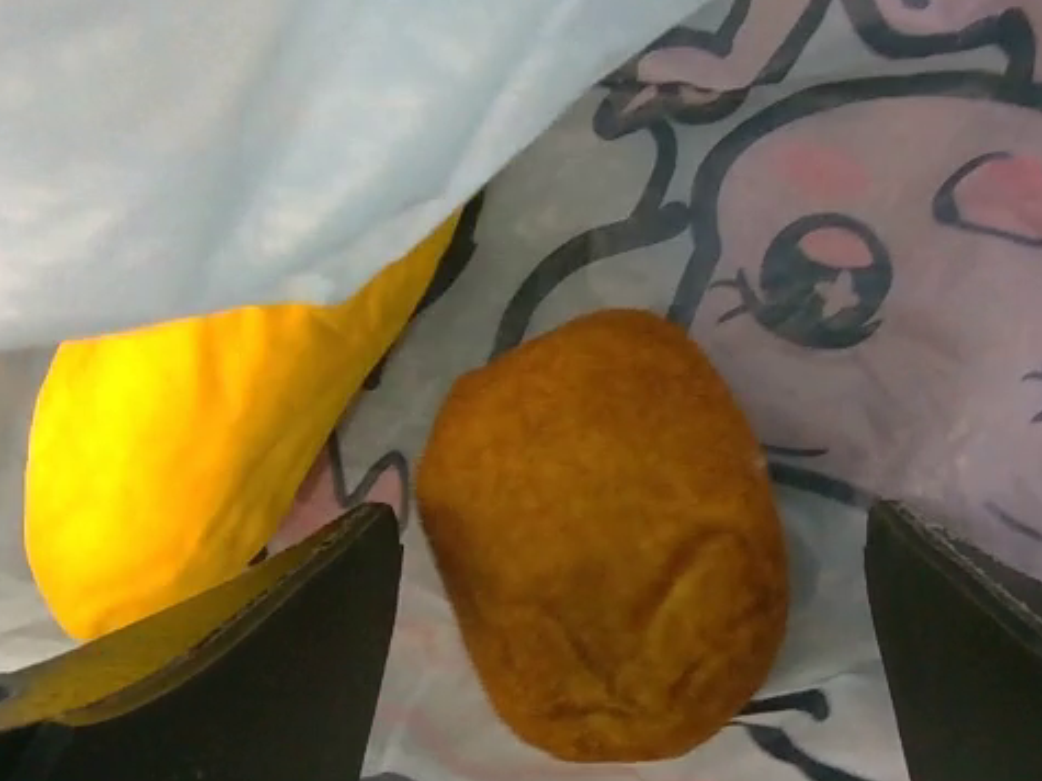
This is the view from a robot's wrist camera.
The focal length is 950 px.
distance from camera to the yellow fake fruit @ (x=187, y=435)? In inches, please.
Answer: Around 5.9in.
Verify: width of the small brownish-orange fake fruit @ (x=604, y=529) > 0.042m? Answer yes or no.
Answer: Yes.
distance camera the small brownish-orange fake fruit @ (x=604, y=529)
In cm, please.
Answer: Around 14.6cm.
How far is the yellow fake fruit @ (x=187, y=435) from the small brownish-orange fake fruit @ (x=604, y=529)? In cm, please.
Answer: Around 6.8cm.
